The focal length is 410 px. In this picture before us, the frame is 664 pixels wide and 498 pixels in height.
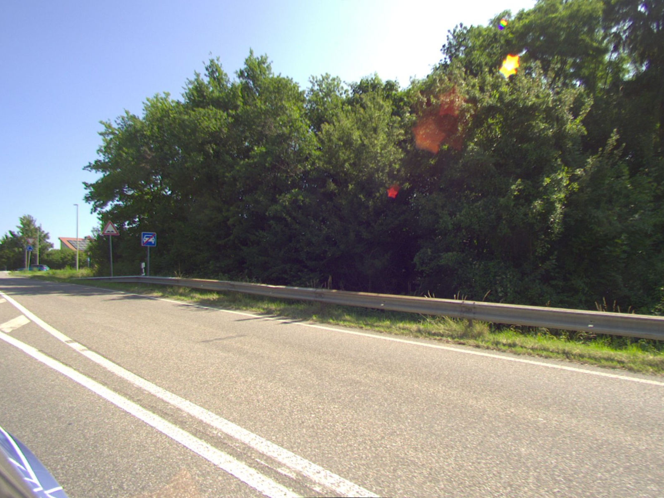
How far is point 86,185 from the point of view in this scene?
100 feet

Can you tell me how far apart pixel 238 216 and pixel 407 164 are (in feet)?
28.5

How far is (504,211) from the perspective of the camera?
38.8 ft

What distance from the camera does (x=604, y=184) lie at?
13.0 m

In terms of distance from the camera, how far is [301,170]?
19245mm

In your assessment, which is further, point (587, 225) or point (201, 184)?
point (201, 184)

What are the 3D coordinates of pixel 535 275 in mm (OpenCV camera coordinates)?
(5511, 693, 11029)

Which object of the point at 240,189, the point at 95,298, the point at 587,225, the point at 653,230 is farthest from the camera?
the point at 240,189

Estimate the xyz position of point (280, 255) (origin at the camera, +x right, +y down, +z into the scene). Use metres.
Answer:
(-2.20, 0.26, 17.86)

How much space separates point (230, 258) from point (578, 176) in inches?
608

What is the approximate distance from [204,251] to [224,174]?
437cm

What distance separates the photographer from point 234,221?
65.9 ft

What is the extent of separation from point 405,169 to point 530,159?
154 inches

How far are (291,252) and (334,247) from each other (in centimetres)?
293

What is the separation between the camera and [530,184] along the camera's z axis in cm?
1204

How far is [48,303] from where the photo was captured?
523 inches

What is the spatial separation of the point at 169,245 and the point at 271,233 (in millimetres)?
14905

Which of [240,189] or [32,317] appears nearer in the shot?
[32,317]

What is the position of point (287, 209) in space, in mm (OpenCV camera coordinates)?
(-1927, -1699, 18289)

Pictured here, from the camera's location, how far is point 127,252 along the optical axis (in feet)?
107

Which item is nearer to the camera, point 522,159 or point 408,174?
point 522,159

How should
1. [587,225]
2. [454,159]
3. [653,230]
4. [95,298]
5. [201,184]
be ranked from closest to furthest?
[653,230], [587,225], [454,159], [95,298], [201,184]

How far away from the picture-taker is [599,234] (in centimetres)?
1159
